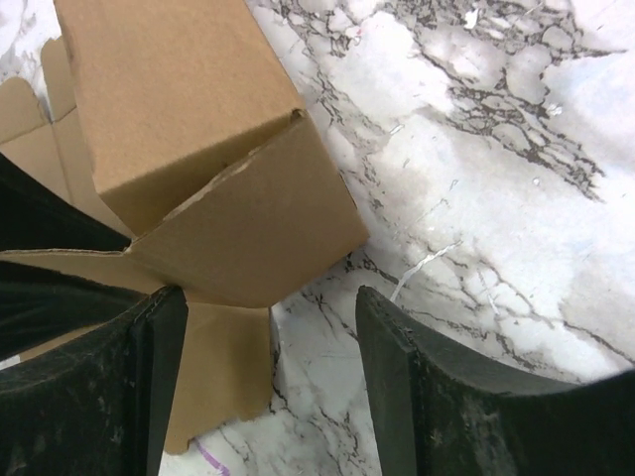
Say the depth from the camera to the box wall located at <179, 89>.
It's 11.0 centimetres away.

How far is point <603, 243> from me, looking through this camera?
Its depth is about 15.6 centimetres.

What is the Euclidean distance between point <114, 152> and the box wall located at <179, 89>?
It comes to 2.3 centimetres.

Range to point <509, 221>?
The depth is 16.7 centimetres.

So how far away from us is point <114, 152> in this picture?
Around 10.6 centimetres.

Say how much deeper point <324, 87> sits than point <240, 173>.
Point <324, 87> is 10.4 centimetres farther back.

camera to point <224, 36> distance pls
Point <224, 36> sits about 11.5 centimetres away.

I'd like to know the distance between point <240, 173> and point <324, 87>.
Somewhere around 12.0 centimetres.

